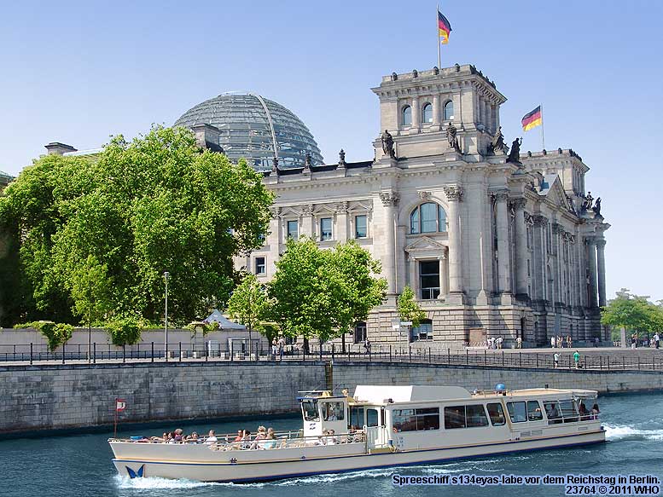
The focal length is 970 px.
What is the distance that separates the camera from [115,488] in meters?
38.7

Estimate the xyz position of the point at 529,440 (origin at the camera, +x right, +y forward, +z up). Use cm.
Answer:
(974, 4794, -945)

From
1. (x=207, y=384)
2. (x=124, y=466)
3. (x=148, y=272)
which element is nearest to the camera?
(x=124, y=466)

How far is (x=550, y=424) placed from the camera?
49130 mm

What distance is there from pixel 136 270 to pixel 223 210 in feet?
26.4

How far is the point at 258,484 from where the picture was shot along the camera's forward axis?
40280 mm

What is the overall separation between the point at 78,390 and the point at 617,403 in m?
38.6

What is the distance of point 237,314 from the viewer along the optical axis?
79934 millimetres

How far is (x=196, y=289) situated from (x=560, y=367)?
29.7 meters

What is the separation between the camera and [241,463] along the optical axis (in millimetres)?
40373

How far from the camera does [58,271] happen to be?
7524cm

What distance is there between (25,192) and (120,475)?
44.2 meters

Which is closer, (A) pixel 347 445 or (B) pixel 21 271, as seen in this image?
(A) pixel 347 445

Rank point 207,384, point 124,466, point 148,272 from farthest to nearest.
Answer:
point 148,272 > point 207,384 > point 124,466

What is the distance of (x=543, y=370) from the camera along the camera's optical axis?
247 ft

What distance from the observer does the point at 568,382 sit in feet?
250

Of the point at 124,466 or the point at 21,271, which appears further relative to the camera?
the point at 21,271

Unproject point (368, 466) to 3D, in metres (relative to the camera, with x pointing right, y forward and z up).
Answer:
(1.62, 42.97, -9.63)

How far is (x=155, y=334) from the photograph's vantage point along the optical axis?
6737 cm

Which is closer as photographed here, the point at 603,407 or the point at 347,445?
the point at 347,445

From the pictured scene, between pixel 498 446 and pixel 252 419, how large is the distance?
19.4 metres

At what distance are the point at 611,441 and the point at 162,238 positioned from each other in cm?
3494

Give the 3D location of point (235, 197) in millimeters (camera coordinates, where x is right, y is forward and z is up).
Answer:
(-7659, 78059, 4102)
